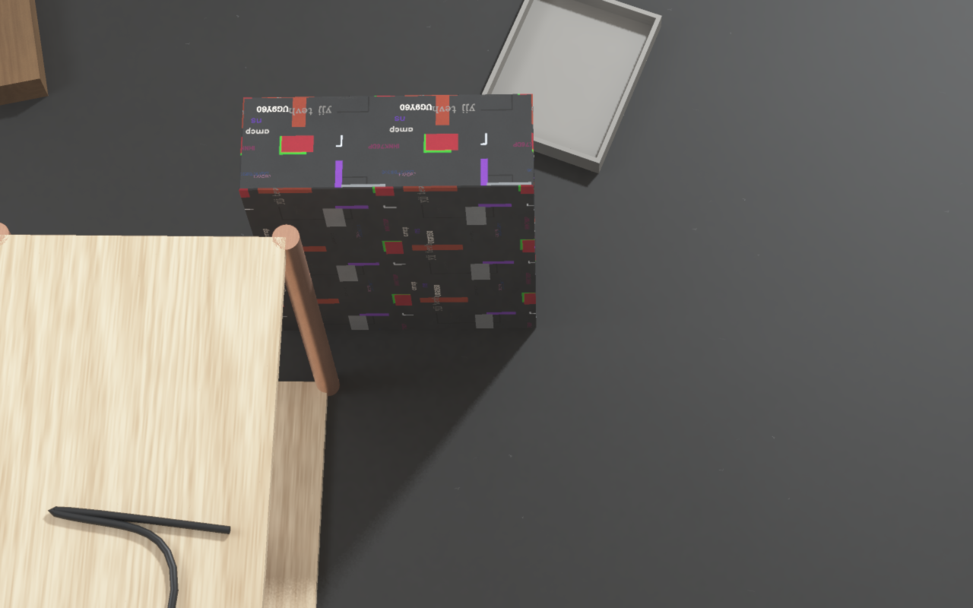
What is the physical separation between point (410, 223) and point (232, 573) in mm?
252

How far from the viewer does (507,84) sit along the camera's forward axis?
1.441 metres

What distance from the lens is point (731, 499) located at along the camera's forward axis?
4.353 feet

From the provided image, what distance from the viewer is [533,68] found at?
1446 mm

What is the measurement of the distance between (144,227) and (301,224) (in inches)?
8.84

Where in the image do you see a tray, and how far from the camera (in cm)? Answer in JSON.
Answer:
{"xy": [575, 71], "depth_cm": 144.4}

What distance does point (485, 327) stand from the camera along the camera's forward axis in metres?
1.375

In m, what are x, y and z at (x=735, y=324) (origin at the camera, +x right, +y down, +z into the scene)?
(0.164, 0.014, 1.372)

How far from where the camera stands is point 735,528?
1.320 metres

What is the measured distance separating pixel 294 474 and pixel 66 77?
0.340 metres

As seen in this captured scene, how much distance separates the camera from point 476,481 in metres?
1.336

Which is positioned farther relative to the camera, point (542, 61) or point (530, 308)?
point (542, 61)

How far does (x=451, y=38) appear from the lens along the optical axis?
146.0 cm

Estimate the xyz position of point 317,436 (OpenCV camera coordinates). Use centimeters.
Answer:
(-10.9, 8.5, 134.4)

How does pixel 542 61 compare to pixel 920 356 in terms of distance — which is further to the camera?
pixel 542 61

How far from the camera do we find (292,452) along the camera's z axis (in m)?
1.341

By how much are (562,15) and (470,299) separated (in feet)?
0.810
